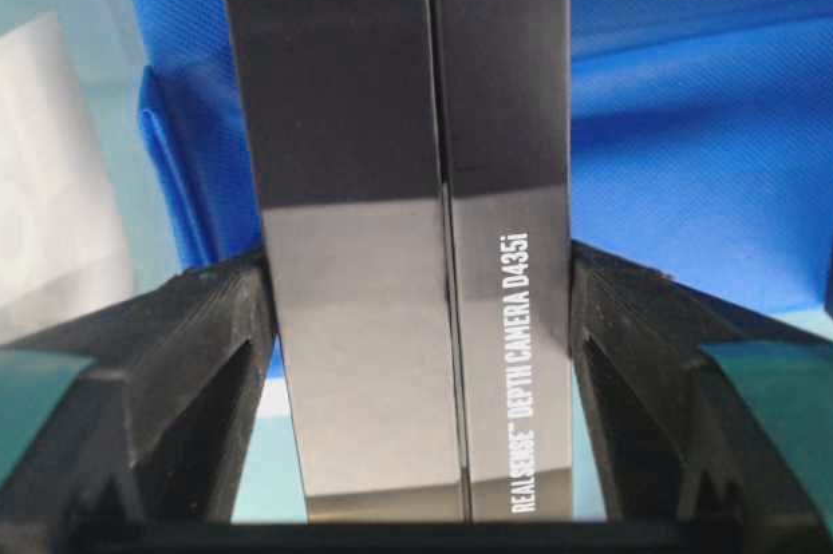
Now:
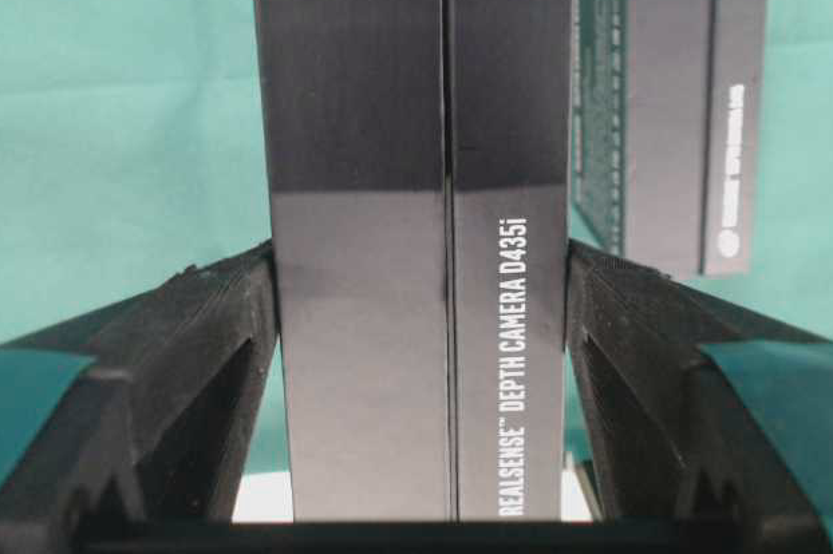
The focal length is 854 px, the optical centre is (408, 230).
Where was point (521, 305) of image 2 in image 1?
moved
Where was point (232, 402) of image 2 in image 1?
on the gripper
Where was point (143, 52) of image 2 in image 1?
out of view
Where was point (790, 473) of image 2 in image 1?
on the gripper
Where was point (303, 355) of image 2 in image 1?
moved
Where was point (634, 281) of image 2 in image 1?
on the gripper
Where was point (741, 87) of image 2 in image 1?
out of view
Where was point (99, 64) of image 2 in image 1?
out of view
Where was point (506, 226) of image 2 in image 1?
moved
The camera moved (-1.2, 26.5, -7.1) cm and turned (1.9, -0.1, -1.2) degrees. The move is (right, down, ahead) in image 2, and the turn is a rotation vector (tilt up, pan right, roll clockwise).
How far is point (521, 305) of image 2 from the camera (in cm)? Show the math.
Same point in image 1: it moved, so can't triangulate
Estimated depth: about 15.6 cm
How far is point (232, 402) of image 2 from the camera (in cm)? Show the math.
Same point in image 1: it moves with the camera, so can't triangulate
Estimated depth: about 14.0 cm
